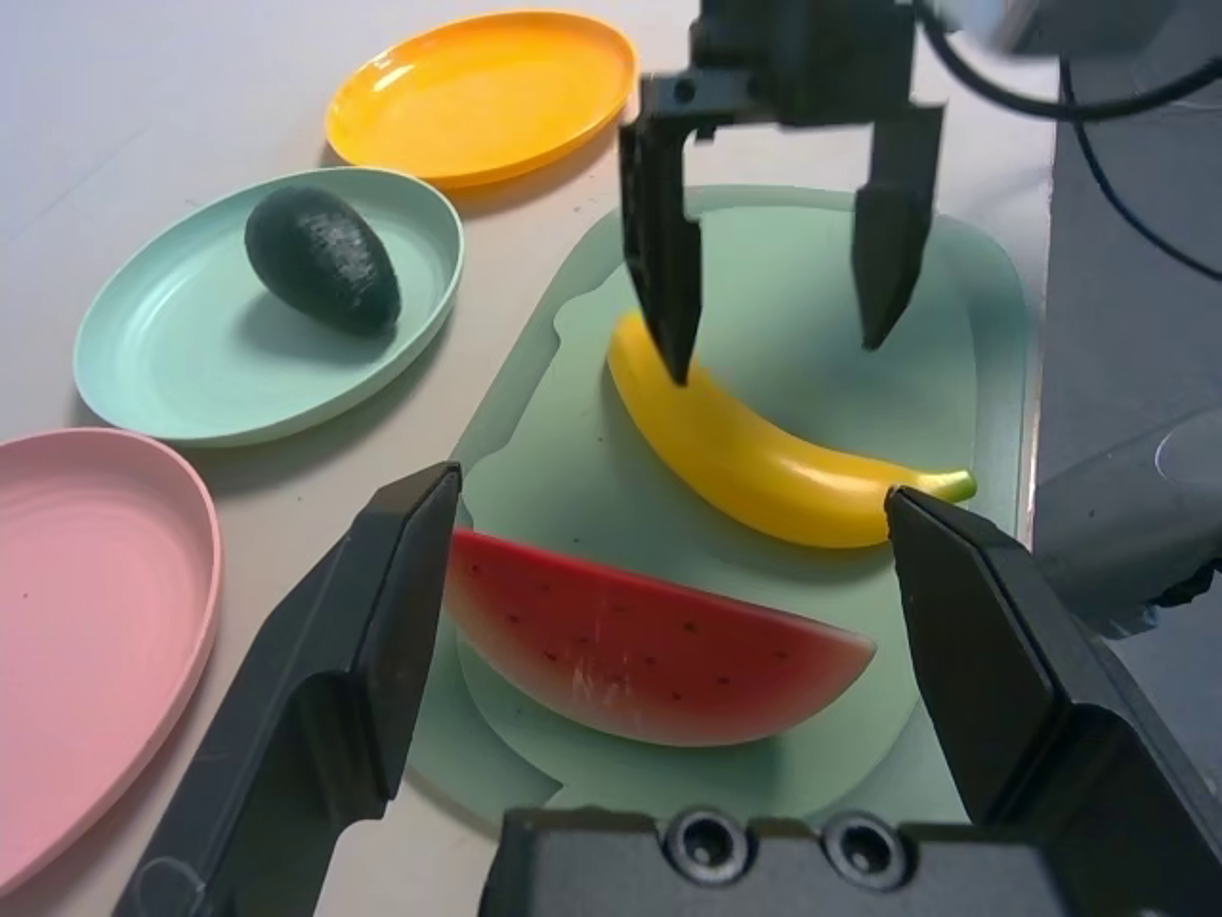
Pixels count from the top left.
**Question:** In this image, is the dark green avocado narrower than 0.094 m? Reply YES or NO.
**Answer:** YES

**Question:** What's the distance from my viewpoint to the dark green avocado? Use metres. Number only.
**Answer:** 0.327

**Question:** When you look at this picture and think about how far things are from the camera, which would you say is nearer, the banana or the mint green plate near (193, 358)?
**Answer:** banana

**Question:** distance from camera to the yellow plate near (482, 100)? Use metres. Number only.
**Answer:** 0.481

